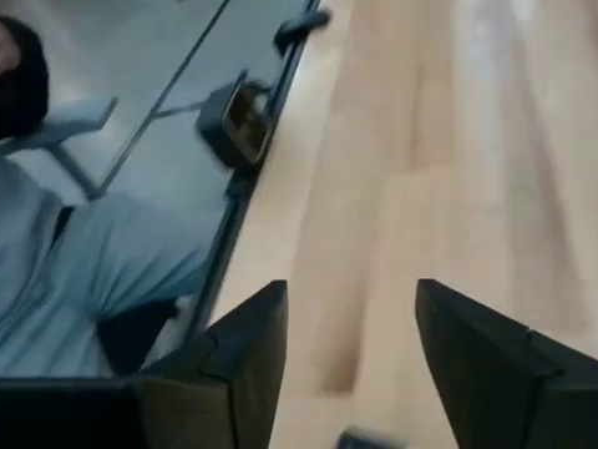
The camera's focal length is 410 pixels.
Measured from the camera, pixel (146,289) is 65 centimetres away.
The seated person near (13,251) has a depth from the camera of 60 centimetres.
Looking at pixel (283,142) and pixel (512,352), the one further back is pixel (283,142).
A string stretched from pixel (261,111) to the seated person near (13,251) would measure 51 centimetres.
